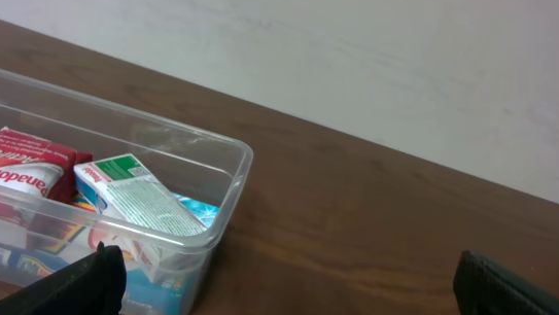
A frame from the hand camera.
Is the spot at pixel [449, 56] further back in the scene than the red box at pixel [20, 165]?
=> yep
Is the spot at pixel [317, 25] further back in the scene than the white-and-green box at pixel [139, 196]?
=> yep
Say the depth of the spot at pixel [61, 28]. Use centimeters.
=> 62.3 cm from the camera.
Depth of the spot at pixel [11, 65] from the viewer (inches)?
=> Looks like 20.0 in.
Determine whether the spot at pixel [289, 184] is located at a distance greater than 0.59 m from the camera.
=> nope
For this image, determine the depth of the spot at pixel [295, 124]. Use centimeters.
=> Estimated at 59.0 cm.
